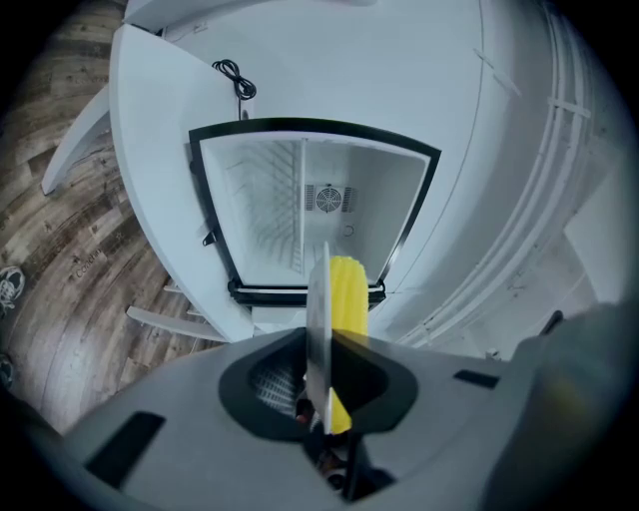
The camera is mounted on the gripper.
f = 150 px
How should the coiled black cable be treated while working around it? Avoid snagging or pulling it
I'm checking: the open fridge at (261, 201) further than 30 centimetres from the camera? yes
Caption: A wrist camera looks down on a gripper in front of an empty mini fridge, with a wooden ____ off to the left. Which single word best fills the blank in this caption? Floor
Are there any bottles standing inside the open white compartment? No, there are no bottles inside it.
